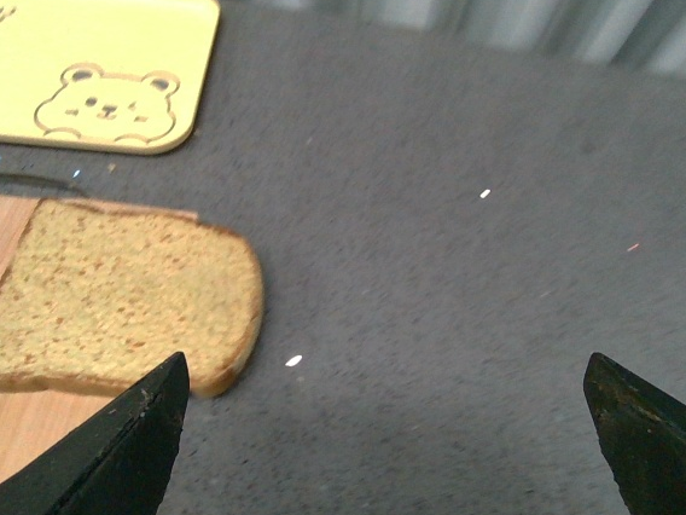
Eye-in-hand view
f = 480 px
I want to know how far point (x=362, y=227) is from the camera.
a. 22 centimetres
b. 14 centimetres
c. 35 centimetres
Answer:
c
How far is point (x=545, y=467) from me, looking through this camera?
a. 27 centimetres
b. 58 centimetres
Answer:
a
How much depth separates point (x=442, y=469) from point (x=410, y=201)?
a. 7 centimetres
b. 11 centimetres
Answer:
b
